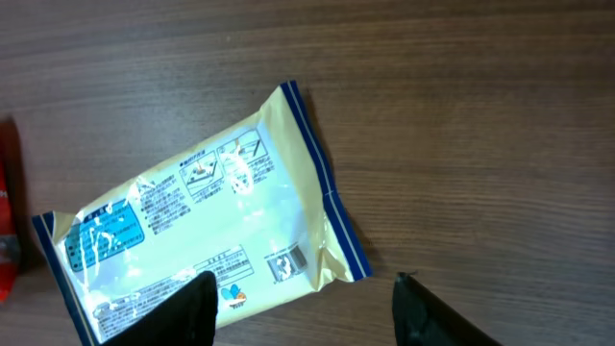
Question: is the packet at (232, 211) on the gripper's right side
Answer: No.

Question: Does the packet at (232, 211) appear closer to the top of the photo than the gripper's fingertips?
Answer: Yes.

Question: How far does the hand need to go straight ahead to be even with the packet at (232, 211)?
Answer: About 0.101m, forward only.

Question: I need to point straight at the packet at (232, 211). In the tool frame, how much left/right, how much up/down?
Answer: It's 0.048m left and 0.036m down.

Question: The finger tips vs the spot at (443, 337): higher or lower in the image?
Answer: The finger tips are higher in the image.

